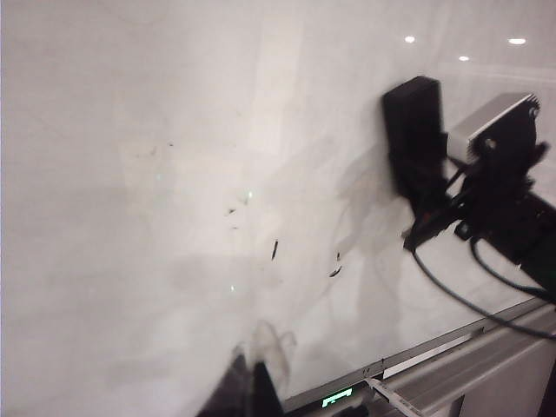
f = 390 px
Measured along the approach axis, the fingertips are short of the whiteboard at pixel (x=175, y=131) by 19 centimetres.
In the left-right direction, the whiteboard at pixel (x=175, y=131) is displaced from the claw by 7 centimetres to the left.
